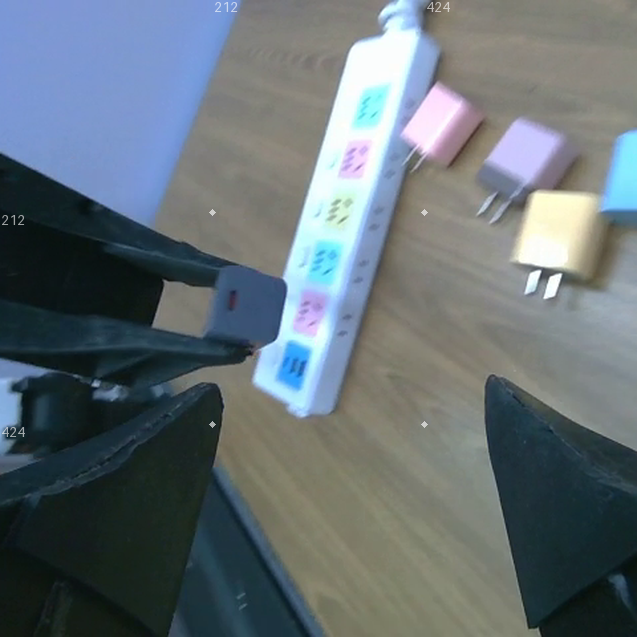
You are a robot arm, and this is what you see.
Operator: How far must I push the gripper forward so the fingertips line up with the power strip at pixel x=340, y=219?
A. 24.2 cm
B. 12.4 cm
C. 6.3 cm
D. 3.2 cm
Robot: A
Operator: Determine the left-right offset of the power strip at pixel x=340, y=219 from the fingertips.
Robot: Left: 1.6 cm
